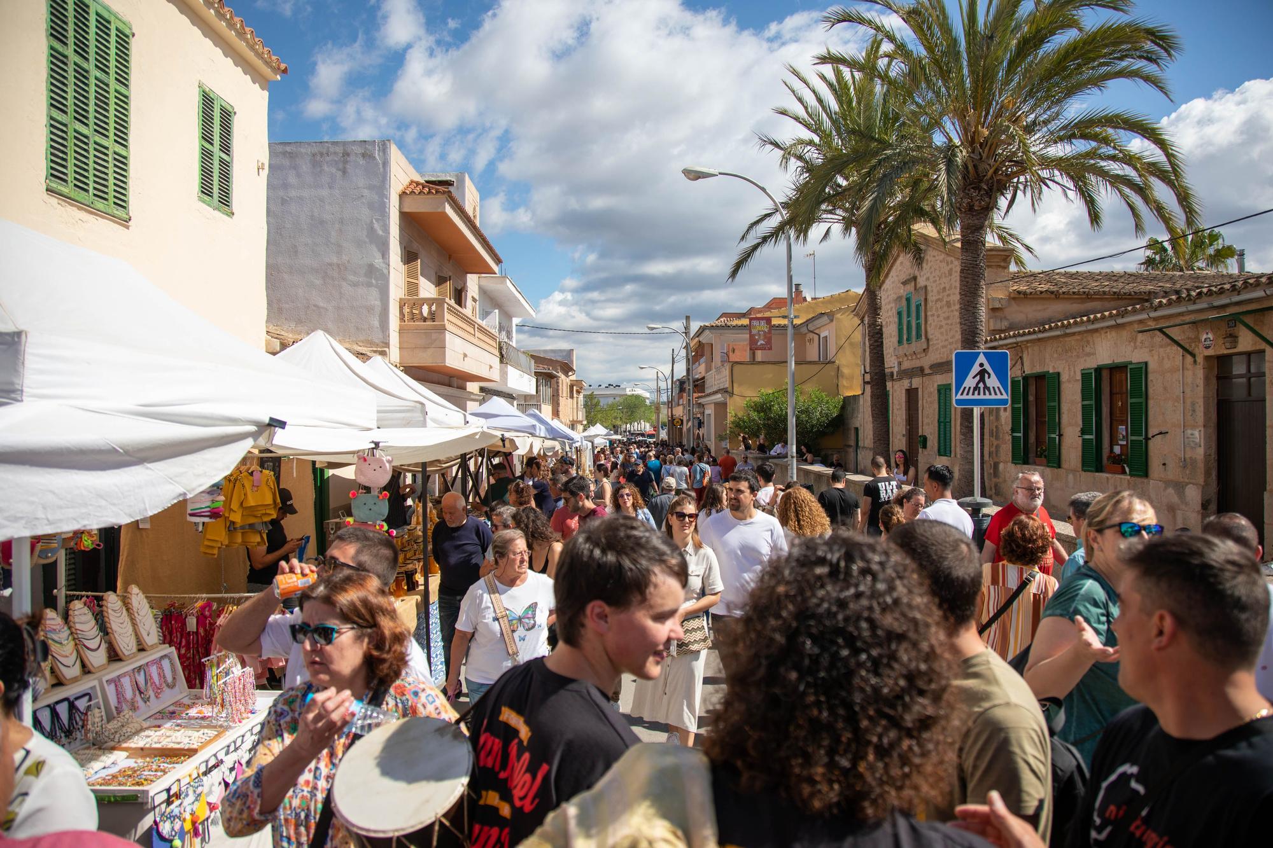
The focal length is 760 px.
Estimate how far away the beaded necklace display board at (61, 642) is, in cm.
395.1
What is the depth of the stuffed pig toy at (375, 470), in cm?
599.2
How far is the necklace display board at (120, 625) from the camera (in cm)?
445.3
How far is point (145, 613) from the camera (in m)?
4.699
